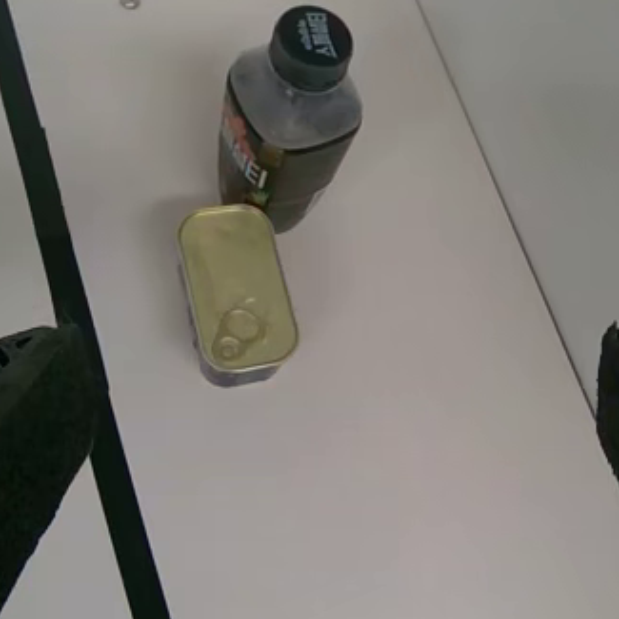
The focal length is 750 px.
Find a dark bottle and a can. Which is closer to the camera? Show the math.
Dark bottle: at (290, 120), depth ≈ 38.6 cm
Can: at (239, 305), depth ≈ 42.7 cm
Depths: 38.6 < 42.7
Closer: dark bottle
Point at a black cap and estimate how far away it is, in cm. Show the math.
Pixel: (311, 40)
Opposite edges: (299, 89), (322, 8)
Size in the image = √((322 − 299)² + (89 − 8)²) = 84 px
Actual size ≈ 4.3 cm
Depth = focal length × actual size / size in the image = 750 × 4.3 / 84 = 38.4 cm
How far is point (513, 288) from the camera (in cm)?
54.5
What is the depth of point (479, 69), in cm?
56.2
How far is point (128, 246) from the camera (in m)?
0.467
